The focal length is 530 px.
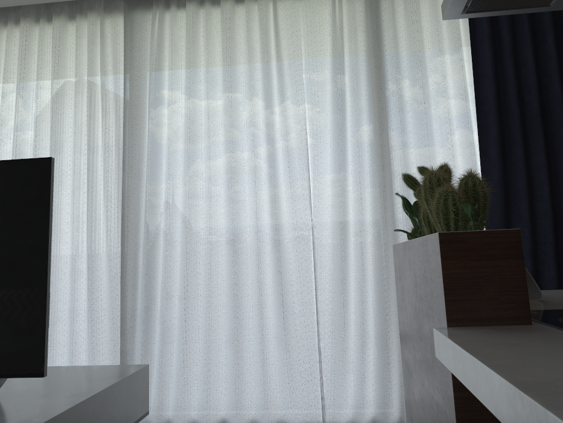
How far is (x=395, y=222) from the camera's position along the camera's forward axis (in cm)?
297

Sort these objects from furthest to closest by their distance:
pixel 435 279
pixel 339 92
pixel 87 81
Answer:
pixel 87 81, pixel 339 92, pixel 435 279

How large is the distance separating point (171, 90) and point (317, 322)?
1.58 metres

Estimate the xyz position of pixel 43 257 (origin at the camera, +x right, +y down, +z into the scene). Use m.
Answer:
(-0.78, 0.15, 1.75)

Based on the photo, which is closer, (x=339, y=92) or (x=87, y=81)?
(x=339, y=92)

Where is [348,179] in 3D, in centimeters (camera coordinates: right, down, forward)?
(38, -18, 301)

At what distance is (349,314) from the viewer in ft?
9.62

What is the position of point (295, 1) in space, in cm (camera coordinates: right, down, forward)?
(9, -127, 313)

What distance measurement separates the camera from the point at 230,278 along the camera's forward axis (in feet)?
9.82

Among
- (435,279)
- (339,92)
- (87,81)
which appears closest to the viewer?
(435,279)

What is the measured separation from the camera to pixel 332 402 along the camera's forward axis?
2.91m

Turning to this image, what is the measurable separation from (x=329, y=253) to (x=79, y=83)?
1.85m

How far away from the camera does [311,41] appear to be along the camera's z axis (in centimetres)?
309

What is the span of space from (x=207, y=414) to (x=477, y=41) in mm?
2516

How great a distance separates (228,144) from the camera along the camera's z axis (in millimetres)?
3041

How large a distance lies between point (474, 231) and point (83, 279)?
255 cm

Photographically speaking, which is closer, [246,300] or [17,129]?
[246,300]

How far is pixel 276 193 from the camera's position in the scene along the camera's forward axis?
2.99 metres

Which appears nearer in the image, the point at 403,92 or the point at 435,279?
the point at 435,279

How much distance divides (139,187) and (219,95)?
0.73m

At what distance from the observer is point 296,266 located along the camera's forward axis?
9.81 ft

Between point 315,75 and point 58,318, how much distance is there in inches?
80.5

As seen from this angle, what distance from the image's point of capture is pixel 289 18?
10.2 ft
